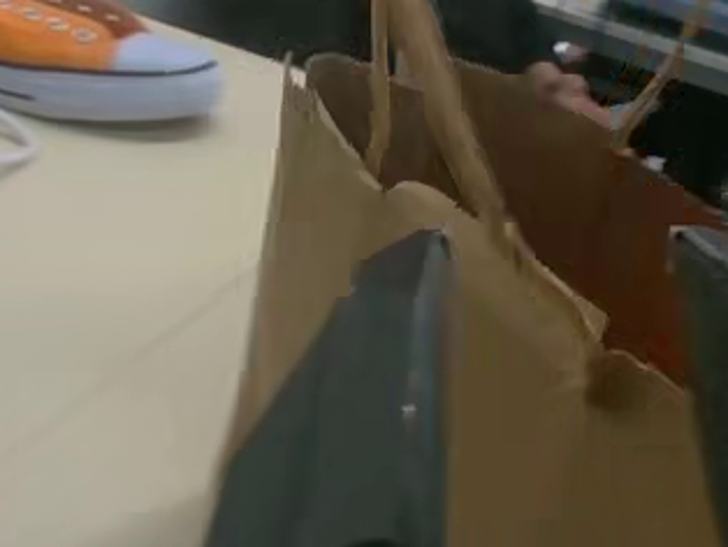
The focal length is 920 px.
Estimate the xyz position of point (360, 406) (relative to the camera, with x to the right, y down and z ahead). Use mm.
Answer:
(0, 9, 66)

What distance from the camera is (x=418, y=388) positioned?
0.067 m

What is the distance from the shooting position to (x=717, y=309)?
82mm

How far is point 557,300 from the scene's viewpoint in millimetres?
112

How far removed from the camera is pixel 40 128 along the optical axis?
1.724 feet

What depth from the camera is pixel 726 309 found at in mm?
80

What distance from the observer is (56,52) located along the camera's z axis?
552mm

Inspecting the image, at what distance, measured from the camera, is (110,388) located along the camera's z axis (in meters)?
0.355

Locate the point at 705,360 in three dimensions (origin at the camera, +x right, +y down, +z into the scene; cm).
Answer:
(3.3, 0.9, 8.7)

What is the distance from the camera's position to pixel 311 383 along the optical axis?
0.232 ft

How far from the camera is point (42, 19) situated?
1.874 feet

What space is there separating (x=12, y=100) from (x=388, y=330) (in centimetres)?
51.6

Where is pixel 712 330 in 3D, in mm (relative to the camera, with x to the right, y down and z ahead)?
(33, 5, 84)
